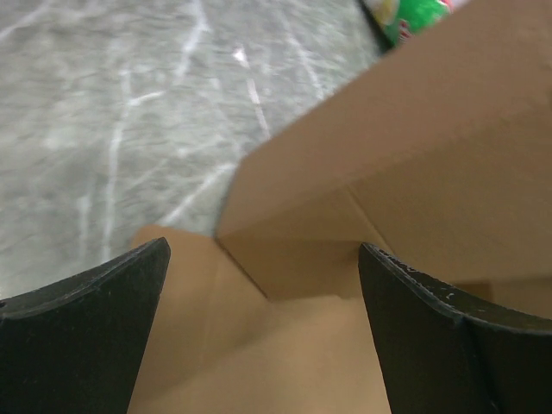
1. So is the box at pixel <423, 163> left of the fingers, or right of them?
right
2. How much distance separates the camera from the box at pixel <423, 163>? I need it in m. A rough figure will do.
0.12 metres
